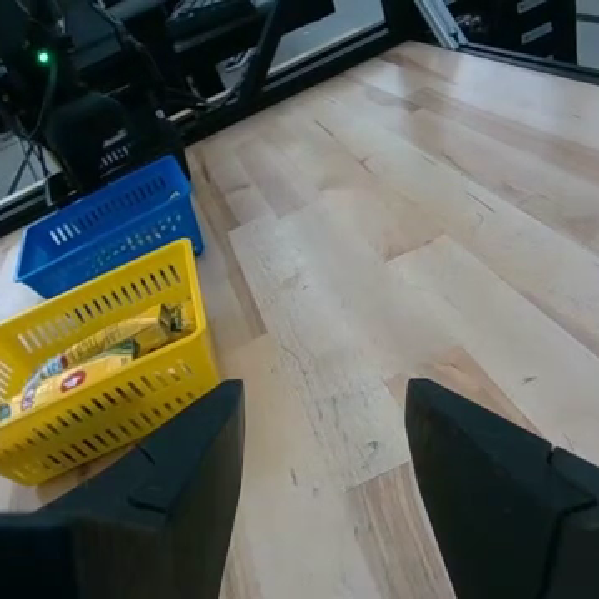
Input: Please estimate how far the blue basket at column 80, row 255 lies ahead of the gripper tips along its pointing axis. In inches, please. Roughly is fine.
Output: about 12 in
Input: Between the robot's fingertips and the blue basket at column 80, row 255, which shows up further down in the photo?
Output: the robot's fingertips
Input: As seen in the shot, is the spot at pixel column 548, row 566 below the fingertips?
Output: yes
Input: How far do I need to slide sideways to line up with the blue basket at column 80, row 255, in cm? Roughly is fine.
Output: left by 16 cm
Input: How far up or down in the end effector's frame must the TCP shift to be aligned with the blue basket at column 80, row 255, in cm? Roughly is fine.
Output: down by 5 cm
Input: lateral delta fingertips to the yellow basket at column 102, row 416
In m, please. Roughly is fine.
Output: left by 0.10 m
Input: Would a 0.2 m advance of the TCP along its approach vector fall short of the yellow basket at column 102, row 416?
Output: no
